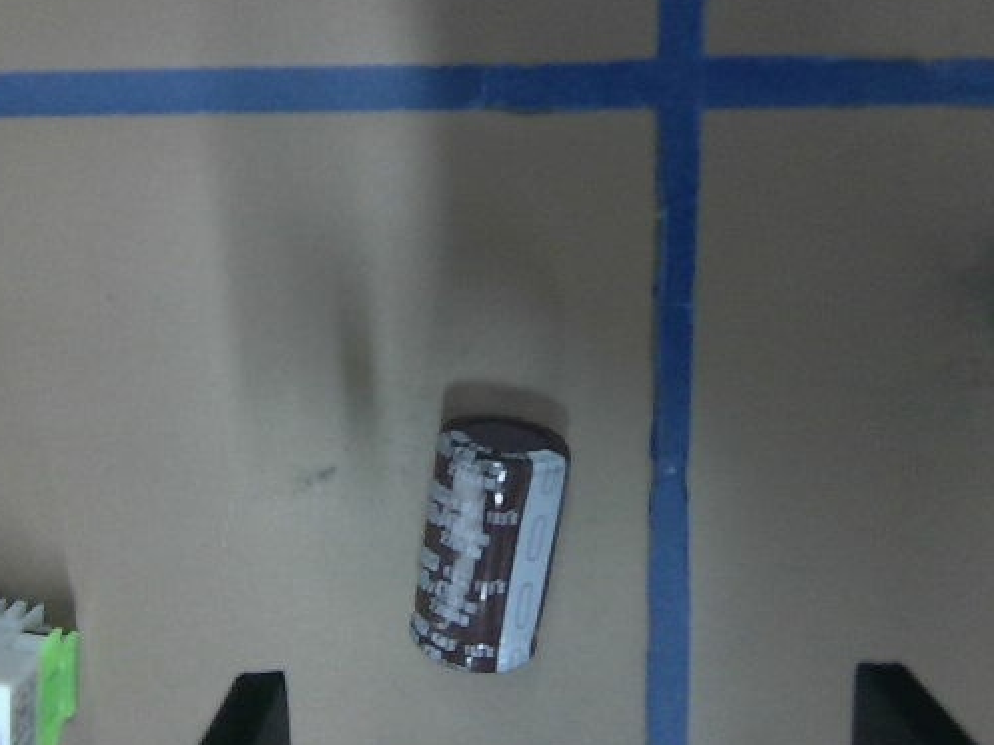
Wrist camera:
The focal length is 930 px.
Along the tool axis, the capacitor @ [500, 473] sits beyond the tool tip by 38 mm.
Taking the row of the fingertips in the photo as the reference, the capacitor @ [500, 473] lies above it.
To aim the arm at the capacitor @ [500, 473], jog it 10 mm to the left and 29 mm up.
